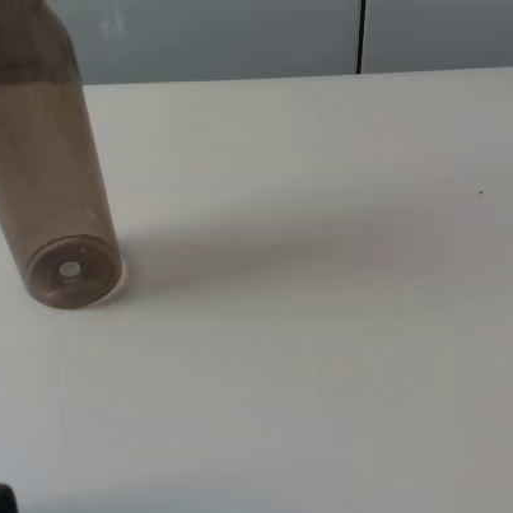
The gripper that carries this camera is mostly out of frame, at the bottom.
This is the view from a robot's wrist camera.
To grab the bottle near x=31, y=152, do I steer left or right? left
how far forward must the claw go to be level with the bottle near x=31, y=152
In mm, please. roughly 290 millimeters
